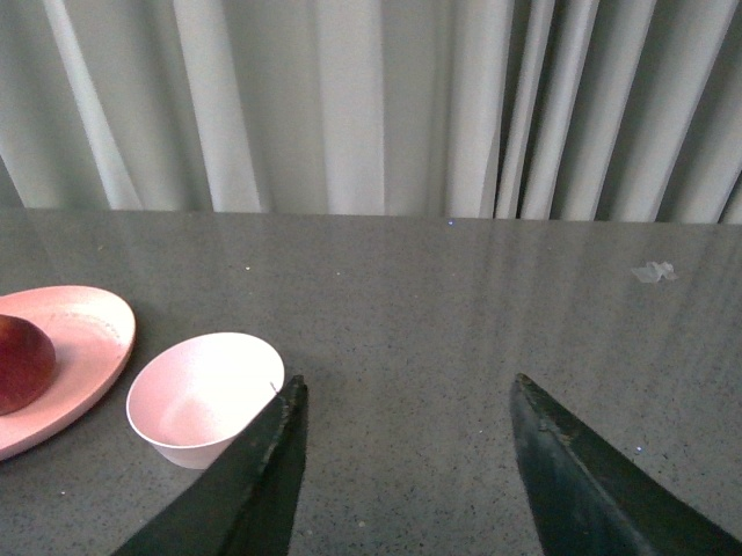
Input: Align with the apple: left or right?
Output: Left
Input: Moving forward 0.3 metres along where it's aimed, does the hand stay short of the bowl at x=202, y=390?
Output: No
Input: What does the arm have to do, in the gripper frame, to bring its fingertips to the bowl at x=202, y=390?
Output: 0.160 metres left; 0.220 metres down; 0.232 metres forward
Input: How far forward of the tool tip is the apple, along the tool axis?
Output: 0.235 metres
